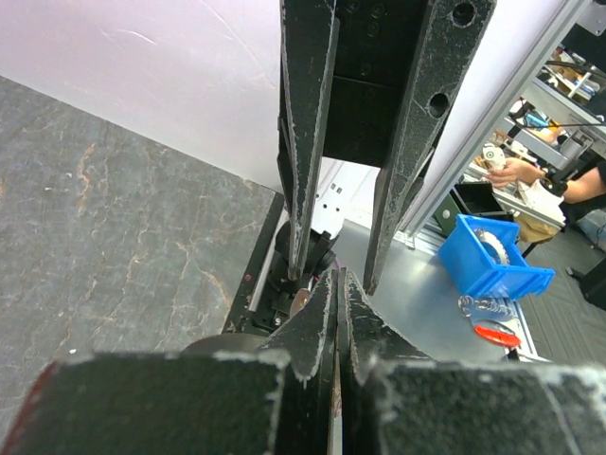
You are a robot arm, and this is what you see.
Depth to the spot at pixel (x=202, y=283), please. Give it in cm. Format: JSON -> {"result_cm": 63.8}
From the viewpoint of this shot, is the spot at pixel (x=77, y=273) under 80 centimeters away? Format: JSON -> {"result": true}
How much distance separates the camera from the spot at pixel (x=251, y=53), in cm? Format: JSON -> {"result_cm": 77.2}
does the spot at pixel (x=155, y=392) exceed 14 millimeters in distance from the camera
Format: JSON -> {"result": true}
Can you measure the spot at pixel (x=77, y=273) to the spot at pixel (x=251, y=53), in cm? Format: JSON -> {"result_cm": 47.9}
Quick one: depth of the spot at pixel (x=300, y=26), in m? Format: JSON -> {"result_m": 0.151}
